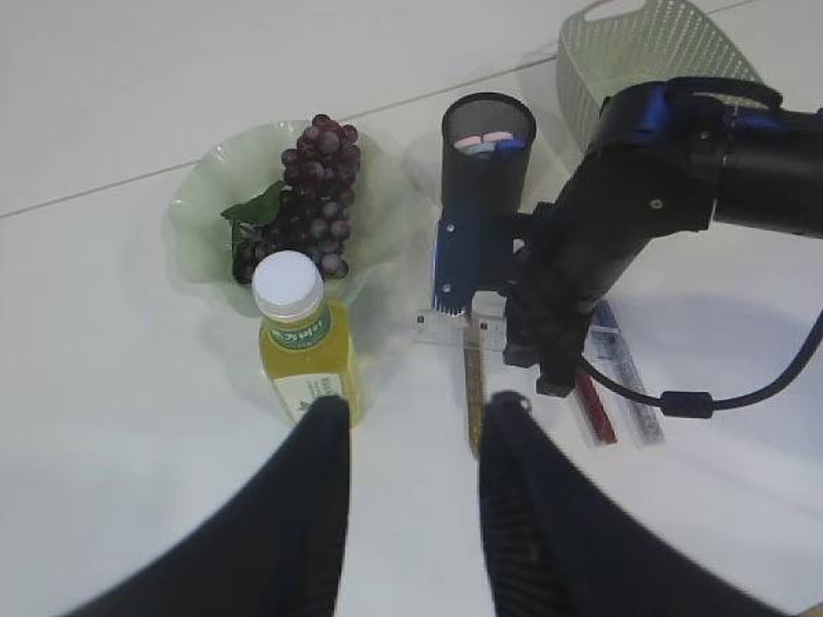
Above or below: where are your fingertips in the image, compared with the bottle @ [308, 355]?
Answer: In the image, the fingertips are below the bottle @ [308, 355].
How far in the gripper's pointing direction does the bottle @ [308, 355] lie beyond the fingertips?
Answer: It's 0.288 m.
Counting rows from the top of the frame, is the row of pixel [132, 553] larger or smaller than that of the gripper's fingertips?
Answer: The row number is larger for pixel [132, 553].
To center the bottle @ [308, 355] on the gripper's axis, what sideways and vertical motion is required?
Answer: Go 0.065 m left and 0.141 m down.
